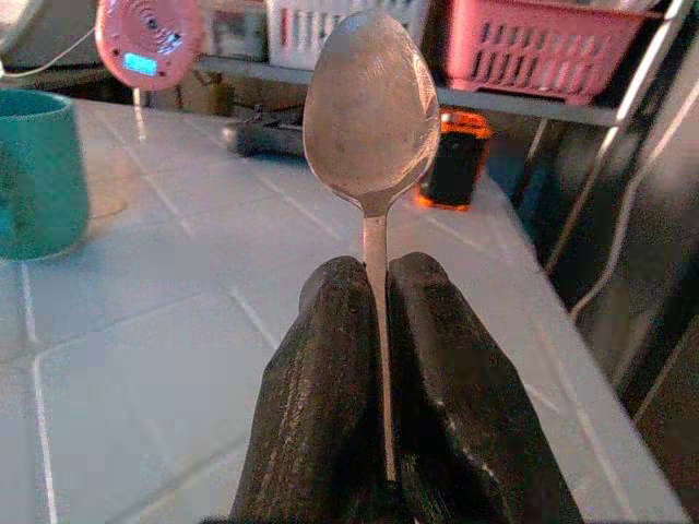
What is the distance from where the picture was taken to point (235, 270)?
305mm

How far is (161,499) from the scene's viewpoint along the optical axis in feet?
0.531

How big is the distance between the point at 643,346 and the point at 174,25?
31.53 inches

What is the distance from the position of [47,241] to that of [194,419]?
0.174m

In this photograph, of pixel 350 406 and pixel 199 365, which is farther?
pixel 199 365

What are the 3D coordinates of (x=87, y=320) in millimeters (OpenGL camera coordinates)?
(-143, -36, -242)

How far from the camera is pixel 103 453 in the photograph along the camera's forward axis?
17.5 centimetres

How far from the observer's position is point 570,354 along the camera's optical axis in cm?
27.1

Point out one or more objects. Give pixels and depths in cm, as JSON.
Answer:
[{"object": "silver metal spoon", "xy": [371, 103], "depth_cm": 12.5}, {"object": "small lit display", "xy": [140, 64], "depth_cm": 62.6}]

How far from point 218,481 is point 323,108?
14.4 cm

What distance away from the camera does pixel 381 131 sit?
4.87 inches

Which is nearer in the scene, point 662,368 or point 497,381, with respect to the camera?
point 497,381

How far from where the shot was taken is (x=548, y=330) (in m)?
0.291

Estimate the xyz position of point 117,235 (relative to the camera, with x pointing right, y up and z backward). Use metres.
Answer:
(-0.172, 0.015, -0.329)

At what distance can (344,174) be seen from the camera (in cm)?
12.6

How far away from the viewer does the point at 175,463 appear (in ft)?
0.573

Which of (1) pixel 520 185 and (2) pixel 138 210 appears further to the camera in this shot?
(1) pixel 520 185

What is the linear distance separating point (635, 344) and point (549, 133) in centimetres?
51.1
